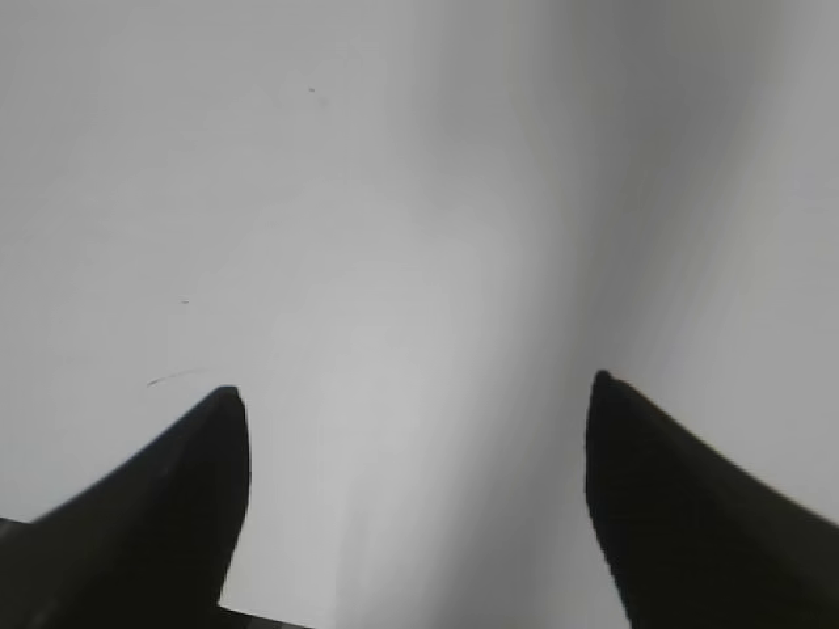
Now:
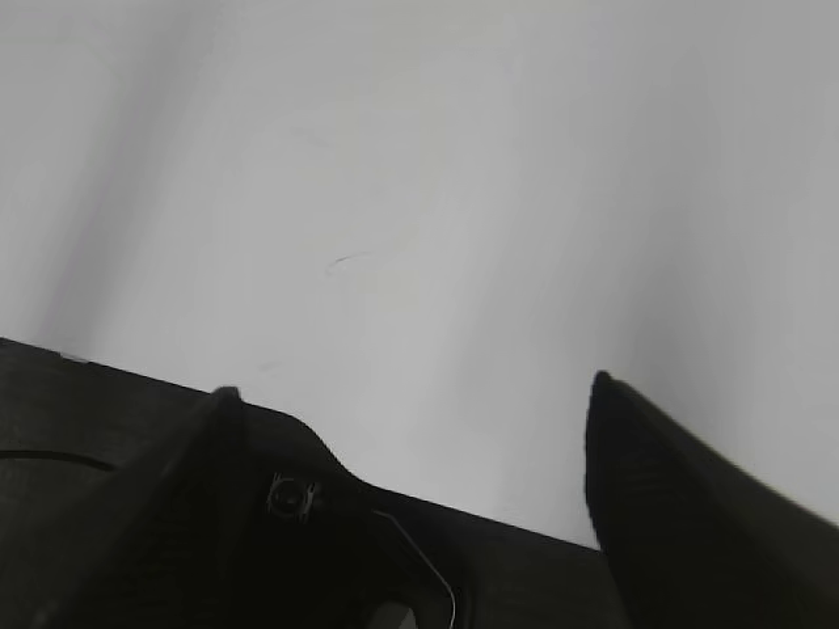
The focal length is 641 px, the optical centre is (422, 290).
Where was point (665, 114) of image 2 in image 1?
[530, 197]
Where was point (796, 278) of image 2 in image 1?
[667, 399]
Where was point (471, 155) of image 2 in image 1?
[291, 254]
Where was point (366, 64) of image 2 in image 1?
[135, 125]
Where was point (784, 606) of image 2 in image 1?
on the gripper
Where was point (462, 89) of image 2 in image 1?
[269, 162]
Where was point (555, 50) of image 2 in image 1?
[387, 102]
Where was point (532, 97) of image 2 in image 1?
[362, 173]
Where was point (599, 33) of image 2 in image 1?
[446, 74]
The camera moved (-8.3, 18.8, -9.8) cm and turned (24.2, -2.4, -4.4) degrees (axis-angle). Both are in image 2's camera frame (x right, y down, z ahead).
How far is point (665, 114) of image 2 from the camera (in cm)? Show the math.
Match in image 1: (530, 197)
Lens distortion: small
Without the rotation = (530, 197) rotated by (-24.2, 2.4, 4.4) degrees = (558, 484)
Shift in y = 484 - 114 = 370 px
Pixels from centre = 484 - 290 = 194 px
Depth = (focal length * move down - pixels from centre * move ahead) / shift = (641 * 18.8 - 194 * (-9.8)) / 370 = (12050.8 - (-1901.2)) / 370 = 13952 / 370 = 37.7 cm
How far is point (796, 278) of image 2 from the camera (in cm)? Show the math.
Match in image 1: (667, 399)
Lens distortion: small
Without the rotation = (667, 399) rotated by (-24.2, 2.4, 4.4) degrees = (728, 752)
Shift in y = 752 - 278 = 474 px
Pixels from centre = 752 - 290 = 462 px
Depth = (focal length * move down - pixels from centre * move ahead) / shift = (641 * 18.8 - 462 * (-9.8)) / 474 = (12050.8 - (-4527.6)) / 474 = 16578.4 / 474 = 35.0 cm
